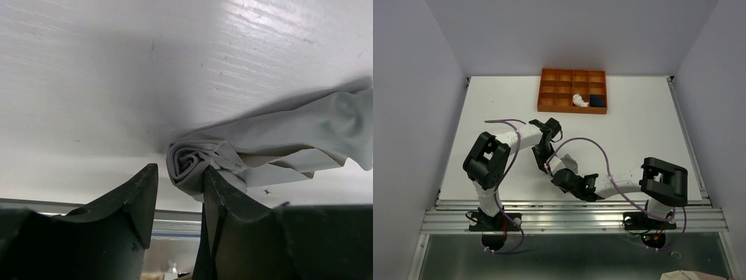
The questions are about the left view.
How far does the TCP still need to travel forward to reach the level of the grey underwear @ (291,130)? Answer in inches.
0.3 in.

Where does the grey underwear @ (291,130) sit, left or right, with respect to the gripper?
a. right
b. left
a. right

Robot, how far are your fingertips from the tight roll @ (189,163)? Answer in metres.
0.010 m.

